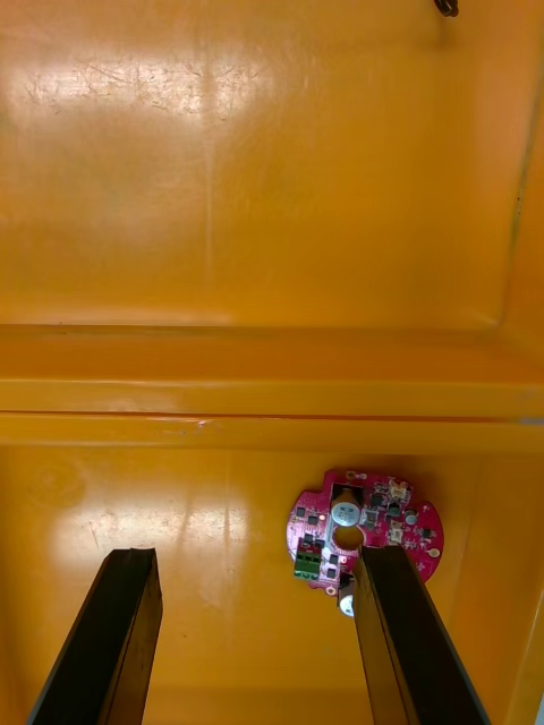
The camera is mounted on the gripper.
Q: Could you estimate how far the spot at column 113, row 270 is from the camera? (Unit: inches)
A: 9.0 inches
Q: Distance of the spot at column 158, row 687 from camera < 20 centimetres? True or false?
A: false
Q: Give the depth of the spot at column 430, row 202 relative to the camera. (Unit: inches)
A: 8.5 inches
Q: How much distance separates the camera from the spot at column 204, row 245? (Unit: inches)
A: 8.8 inches
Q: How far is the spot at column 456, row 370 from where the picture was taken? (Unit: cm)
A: 18.7 centimetres
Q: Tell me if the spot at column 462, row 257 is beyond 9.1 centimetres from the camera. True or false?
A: true
